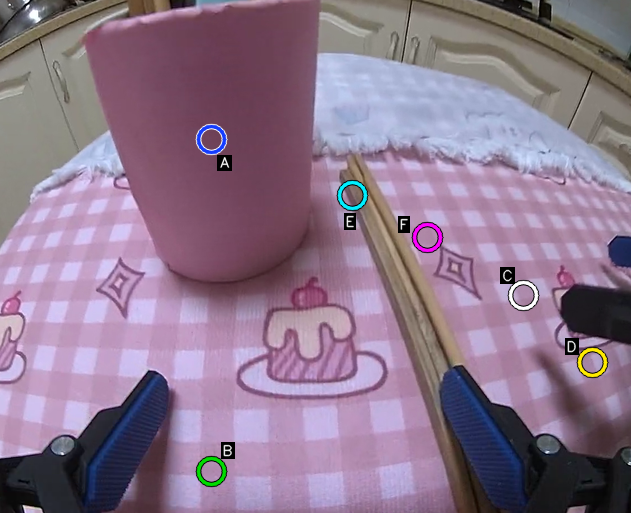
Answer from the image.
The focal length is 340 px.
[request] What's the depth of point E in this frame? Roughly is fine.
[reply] 18 cm
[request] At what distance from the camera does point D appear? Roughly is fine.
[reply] 12 cm
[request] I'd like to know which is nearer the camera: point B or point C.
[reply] point B
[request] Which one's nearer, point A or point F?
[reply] point A
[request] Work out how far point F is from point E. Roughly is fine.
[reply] 5 cm
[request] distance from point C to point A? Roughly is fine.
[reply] 15 cm
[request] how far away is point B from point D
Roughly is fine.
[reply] 18 cm
